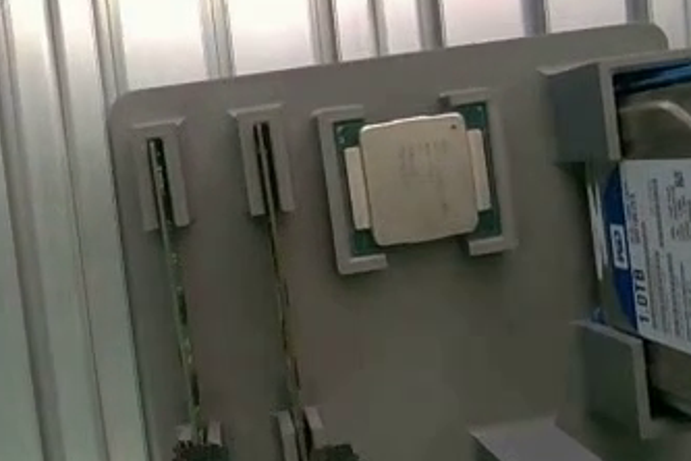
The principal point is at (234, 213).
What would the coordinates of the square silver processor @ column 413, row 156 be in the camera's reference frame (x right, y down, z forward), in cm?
(6.2, -2.0, 28.6)
